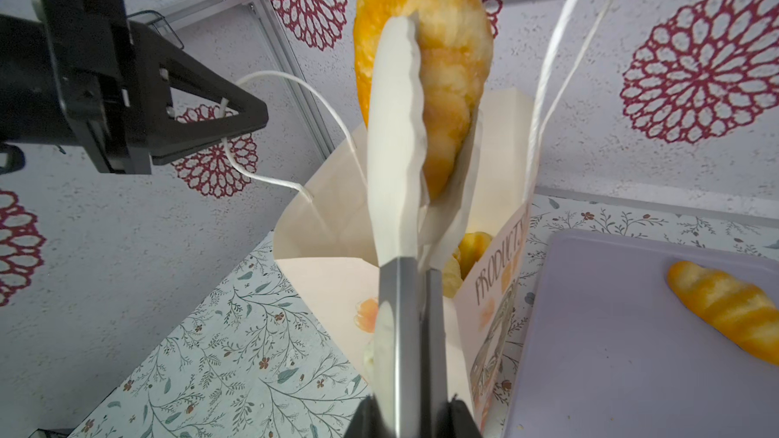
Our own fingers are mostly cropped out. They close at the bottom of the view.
Left of the end effector or right of it, where's the lilac tray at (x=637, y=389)?
Options: right | left
right
Question for the scene: gripper goes 2.7 in ahead in its facing direction — is the lilac tray still beyond it?
Options: Yes | No
Yes
